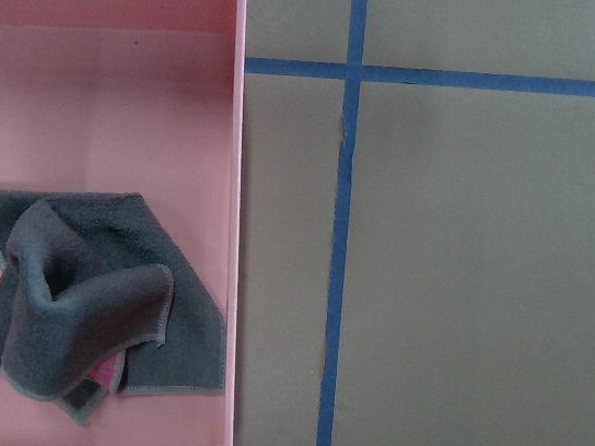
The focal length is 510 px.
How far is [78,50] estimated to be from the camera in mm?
320

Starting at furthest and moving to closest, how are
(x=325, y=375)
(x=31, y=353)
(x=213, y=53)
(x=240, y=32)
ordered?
(x=325, y=375) > (x=213, y=53) > (x=31, y=353) > (x=240, y=32)

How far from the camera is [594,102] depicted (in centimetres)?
34.1

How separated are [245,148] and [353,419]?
0.200 m

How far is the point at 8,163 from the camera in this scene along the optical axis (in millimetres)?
326

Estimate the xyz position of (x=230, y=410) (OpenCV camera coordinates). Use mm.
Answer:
(-32, 90, 246)

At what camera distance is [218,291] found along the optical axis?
0.342 meters

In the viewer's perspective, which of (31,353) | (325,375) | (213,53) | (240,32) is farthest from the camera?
(325,375)

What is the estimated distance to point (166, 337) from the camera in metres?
0.339

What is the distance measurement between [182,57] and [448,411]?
0.300 metres

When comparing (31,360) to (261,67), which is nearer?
(31,360)

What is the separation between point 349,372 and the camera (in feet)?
1.154

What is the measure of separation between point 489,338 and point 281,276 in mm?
149

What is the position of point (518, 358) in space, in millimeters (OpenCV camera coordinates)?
(152, 93, 356)

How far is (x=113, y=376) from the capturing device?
31.9cm

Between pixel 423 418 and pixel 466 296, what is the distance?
3.52 inches

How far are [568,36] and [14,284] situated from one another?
0.389 metres

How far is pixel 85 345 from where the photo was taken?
279 millimetres

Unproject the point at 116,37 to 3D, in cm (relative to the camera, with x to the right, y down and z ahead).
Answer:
(-11.7, -12.0, 32.0)

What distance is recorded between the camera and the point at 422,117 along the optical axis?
337 millimetres

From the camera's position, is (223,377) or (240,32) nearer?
(240,32)

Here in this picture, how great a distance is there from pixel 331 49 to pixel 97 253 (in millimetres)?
200

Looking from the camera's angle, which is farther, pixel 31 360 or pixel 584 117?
pixel 584 117
